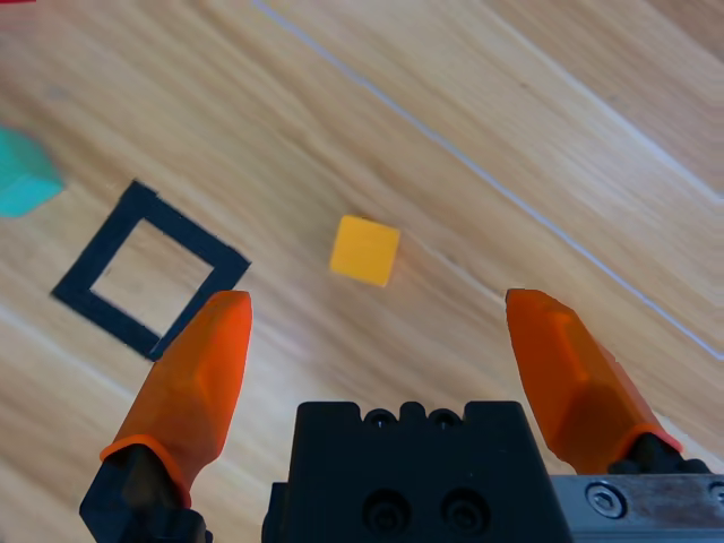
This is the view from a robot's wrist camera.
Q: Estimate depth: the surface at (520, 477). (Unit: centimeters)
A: It's roughly 6.9 centimeters from the lens.
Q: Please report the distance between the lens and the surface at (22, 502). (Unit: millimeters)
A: 316 millimeters, roughly.
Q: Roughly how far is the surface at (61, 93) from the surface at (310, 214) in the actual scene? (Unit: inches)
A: Approximately 7.6 inches.
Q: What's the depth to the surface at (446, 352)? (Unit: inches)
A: It's roughly 13.1 inches from the lens.
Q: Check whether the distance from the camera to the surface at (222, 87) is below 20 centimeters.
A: No
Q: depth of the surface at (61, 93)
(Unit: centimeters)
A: The surface at (61, 93) sits about 30.9 centimeters away.
